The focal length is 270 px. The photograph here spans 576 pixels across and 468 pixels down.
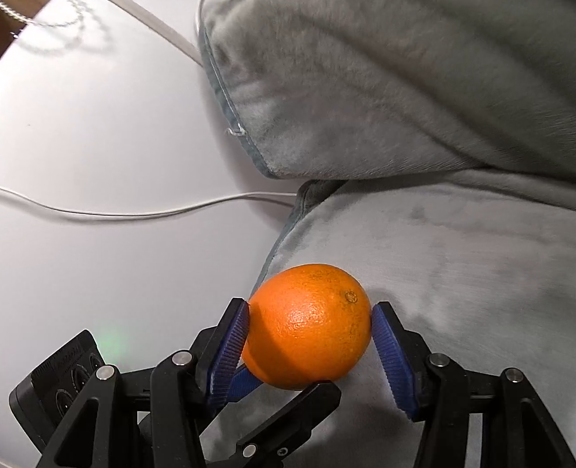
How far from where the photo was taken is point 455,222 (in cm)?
16.5

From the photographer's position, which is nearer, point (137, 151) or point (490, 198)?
point (490, 198)

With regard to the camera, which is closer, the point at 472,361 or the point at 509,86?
the point at 509,86

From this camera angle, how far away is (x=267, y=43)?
0.508 ft

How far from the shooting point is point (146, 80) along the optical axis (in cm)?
19.4

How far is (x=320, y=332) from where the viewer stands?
0.110m

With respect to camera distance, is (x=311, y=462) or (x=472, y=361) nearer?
(x=472, y=361)

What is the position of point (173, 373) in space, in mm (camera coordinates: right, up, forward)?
(-34, -40, 67)

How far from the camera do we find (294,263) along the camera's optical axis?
263 millimetres

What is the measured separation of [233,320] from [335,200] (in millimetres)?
182

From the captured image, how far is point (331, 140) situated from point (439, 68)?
0.105 meters

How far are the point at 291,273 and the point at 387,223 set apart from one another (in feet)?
0.363

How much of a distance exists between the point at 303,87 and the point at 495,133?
133 mm

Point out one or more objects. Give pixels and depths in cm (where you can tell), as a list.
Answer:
- white counter (85,158): 18.0 cm
- grey fleece blanket (504,277): 12.4 cm
- thin white cable (129,215)

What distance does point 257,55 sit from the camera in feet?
0.560

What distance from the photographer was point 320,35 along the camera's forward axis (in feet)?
0.422

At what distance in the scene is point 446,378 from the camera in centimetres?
6.0

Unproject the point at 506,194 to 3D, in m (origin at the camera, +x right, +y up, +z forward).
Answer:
(0.150, 0.028, 0.142)
